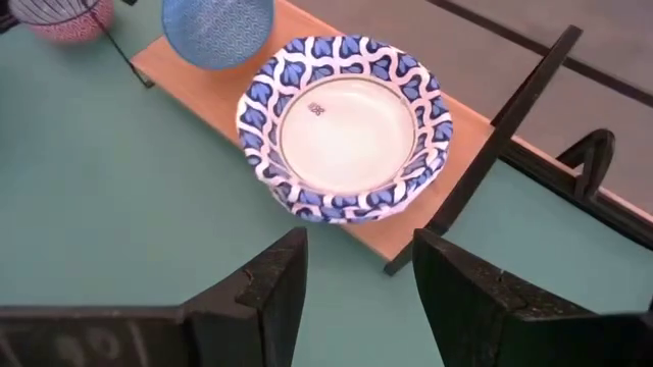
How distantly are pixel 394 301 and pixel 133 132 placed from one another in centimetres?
37.7

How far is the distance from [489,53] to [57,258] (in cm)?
150.2

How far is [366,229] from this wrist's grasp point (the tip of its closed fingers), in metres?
0.217

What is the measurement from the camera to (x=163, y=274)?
35.4 centimetres

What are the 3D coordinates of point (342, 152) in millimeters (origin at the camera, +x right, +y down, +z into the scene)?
(11, -32, 320)

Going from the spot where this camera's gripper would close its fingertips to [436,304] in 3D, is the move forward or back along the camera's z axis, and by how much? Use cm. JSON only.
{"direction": "back", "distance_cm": 2.2}

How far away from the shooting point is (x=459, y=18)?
1.421 m

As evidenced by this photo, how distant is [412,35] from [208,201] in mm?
1273

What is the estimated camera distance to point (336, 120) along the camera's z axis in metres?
0.335

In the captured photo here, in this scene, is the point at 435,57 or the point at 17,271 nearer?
the point at 17,271

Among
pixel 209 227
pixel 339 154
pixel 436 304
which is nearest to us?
pixel 436 304

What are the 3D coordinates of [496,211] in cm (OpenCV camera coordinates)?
(18.6, 2.9, 37.3)

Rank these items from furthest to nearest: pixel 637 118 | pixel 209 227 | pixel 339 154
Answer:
1. pixel 637 118
2. pixel 209 227
3. pixel 339 154

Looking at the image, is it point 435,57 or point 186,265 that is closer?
point 186,265

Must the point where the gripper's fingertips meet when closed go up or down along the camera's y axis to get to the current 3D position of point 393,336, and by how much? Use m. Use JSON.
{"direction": "down", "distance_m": 0.130}

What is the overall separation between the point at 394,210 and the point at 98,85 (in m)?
0.438

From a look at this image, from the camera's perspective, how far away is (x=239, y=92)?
0.393 m

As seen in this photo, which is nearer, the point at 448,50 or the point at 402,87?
the point at 402,87

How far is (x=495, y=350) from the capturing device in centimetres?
6.2

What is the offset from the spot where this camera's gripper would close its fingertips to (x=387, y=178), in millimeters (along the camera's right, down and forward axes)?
(39, -24, 184)

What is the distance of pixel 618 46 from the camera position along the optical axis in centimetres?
141.8

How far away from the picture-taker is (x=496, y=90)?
126.4cm

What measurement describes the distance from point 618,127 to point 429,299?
1543 millimetres

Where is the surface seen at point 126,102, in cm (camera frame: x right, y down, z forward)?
(-27.2, -11.1, 44.0)

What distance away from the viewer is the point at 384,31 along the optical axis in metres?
1.358

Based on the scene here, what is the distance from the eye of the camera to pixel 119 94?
0.445 metres

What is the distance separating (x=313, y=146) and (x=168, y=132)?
21.7cm
